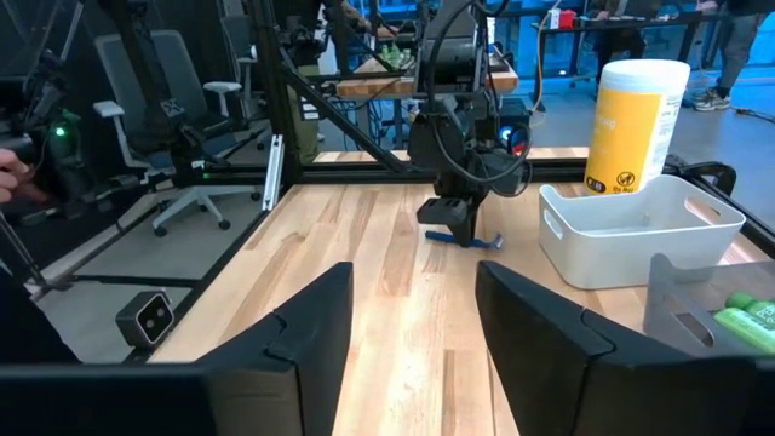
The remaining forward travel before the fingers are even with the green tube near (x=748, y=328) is 20.7 cm.
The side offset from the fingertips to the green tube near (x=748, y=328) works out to 32.5 cm right.
